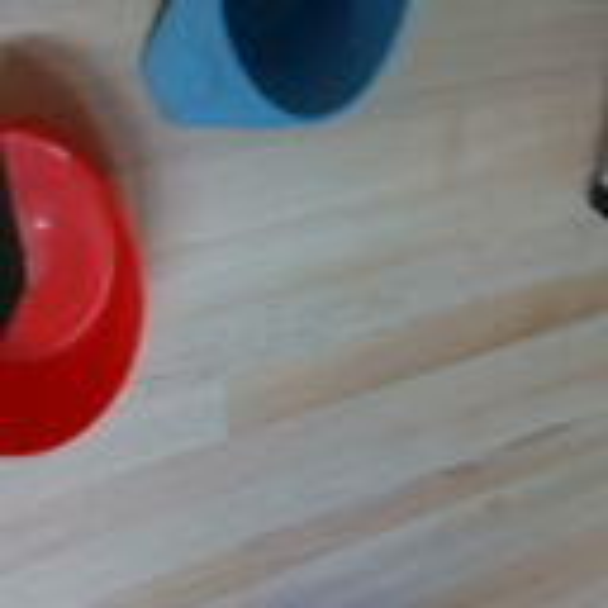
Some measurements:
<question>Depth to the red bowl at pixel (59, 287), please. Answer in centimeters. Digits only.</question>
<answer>31.7</answer>
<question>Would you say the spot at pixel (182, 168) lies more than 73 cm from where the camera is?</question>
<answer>No</answer>
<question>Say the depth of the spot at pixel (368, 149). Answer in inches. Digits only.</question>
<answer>14.0</answer>
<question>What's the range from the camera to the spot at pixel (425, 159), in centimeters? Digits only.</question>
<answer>37.0</answer>
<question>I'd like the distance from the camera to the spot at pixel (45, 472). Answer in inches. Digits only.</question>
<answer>13.9</answer>
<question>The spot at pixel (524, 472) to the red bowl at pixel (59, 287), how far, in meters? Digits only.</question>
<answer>0.387</answer>
